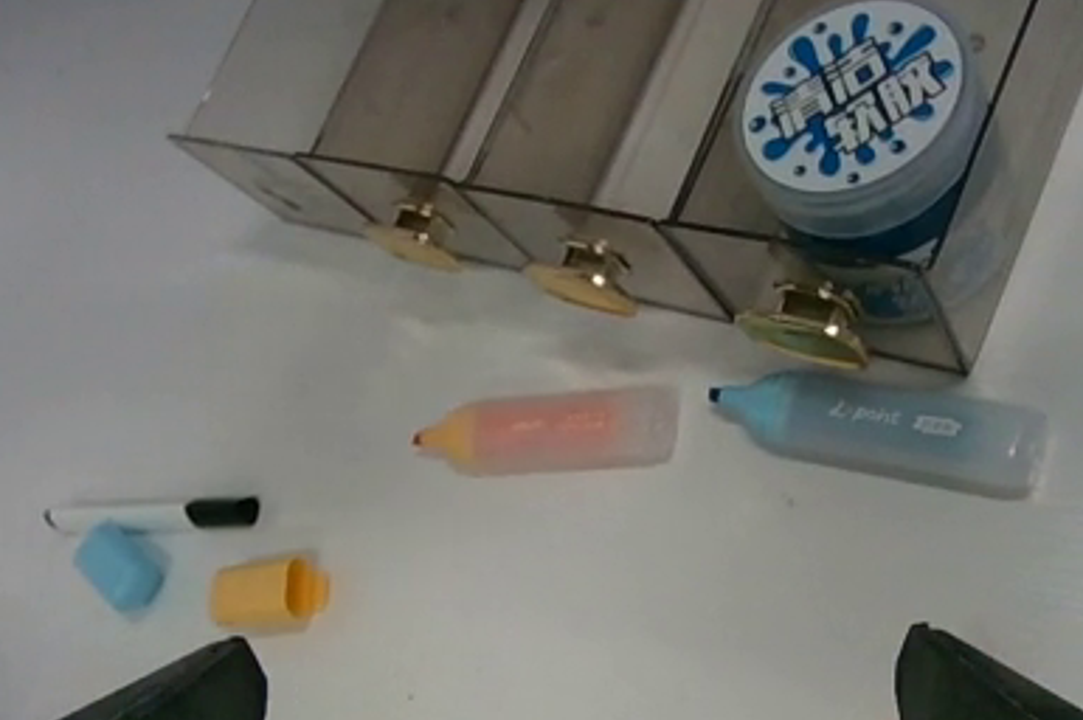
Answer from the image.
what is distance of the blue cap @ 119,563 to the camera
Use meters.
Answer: 0.450 m.
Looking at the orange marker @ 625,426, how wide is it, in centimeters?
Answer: 2.5 cm.
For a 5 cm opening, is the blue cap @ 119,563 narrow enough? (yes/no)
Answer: Yes.
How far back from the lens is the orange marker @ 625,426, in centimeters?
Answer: 36.1 cm.
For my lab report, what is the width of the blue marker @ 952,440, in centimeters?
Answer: 2.4 cm.
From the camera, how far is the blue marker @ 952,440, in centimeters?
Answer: 30.8 cm.
